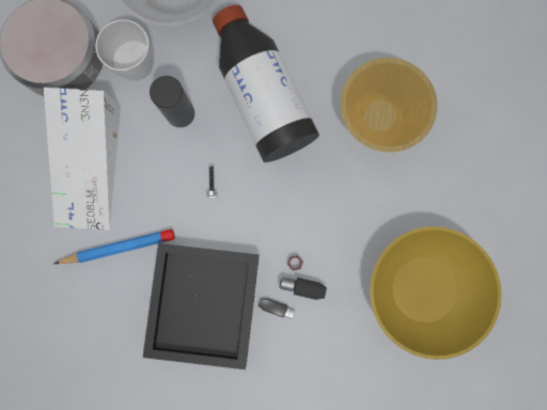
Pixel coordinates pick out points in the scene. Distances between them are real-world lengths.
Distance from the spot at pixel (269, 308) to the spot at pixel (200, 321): 0.062 meters
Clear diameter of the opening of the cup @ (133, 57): 0.043 meters
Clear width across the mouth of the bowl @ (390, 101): 0.074 meters
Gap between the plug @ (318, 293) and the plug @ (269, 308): 0.011 meters
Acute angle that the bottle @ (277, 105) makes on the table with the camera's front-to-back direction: 23 deg
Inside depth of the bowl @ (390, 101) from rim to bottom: 0.035 meters
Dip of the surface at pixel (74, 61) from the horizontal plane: 1 deg
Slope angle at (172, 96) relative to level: 1 deg
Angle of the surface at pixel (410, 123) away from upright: 32 deg
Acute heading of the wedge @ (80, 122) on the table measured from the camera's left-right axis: 87 deg
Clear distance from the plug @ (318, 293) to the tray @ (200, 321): 0.021 meters
